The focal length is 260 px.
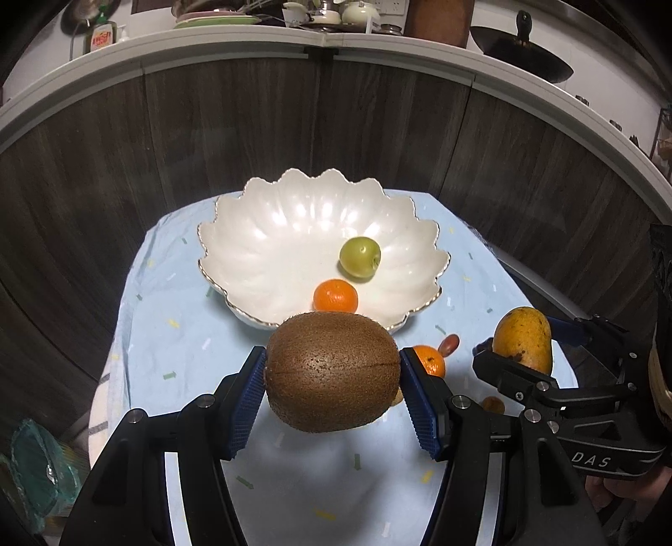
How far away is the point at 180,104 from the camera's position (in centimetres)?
31.9

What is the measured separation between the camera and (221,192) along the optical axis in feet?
1.707

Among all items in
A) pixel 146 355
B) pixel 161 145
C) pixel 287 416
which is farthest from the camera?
pixel 161 145

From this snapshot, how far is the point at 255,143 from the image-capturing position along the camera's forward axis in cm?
51.6

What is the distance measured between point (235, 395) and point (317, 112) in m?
0.718

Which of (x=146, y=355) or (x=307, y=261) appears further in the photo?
(x=307, y=261)

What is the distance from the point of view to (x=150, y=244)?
1.008ft

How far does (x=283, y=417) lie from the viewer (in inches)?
3.64

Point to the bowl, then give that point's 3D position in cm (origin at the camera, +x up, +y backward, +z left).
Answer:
(252, 252), at (4.2, -31.6, 10.2)

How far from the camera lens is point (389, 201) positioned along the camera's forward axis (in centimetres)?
35.4

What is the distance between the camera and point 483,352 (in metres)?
0.125

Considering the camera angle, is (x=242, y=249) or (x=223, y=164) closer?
(x=242, y=249)

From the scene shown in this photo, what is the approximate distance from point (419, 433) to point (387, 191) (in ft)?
1.594

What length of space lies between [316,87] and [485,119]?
427 millimetres

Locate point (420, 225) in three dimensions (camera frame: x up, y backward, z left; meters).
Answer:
(0.080, -0.322, -0.117)

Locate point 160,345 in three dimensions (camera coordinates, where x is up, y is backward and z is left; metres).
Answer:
(-0.062, -0.221, 0.180)

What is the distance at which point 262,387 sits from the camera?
0.329ft

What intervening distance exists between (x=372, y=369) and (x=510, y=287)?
0.354 meters
